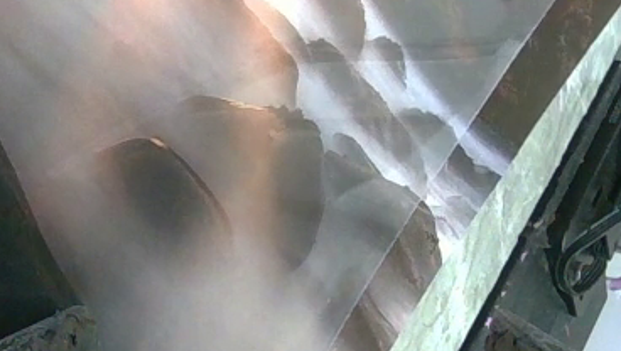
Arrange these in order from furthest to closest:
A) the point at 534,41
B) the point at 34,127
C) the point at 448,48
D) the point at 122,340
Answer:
the point at 534,41 > the point at 448,48 > the point at 122,340 > the point at 34,127

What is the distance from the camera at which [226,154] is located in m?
0.175

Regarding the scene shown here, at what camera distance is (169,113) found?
15.9 cm

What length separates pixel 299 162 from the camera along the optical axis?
7.65 inches

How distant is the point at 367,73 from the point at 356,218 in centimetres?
4.1

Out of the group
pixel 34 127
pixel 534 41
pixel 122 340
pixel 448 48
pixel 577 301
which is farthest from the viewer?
pixel 577 301

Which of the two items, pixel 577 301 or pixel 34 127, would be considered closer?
pixel 34 127

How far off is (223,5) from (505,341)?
95 mm

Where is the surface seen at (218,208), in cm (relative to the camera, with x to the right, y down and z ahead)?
(-2.2, 0.8, 17.4)

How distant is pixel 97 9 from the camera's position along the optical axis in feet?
0.462

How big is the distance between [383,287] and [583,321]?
0.233m

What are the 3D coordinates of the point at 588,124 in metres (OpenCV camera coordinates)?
(0.141, -0.025, 0.372)

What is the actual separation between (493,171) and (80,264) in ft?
0.564

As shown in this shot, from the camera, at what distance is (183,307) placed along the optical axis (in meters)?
0.170

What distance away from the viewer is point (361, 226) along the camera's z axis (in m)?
0.213

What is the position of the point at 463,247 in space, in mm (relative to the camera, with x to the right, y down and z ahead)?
(60, 29, 285)

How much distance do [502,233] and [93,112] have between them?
0.213 metres

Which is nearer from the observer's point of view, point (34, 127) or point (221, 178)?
point (34, 127)

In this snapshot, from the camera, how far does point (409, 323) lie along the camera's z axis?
0.262m

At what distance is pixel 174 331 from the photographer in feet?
0.555

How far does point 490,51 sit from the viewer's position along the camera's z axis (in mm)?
252

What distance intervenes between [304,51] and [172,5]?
0.045 metres

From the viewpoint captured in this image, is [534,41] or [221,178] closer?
[221,178]
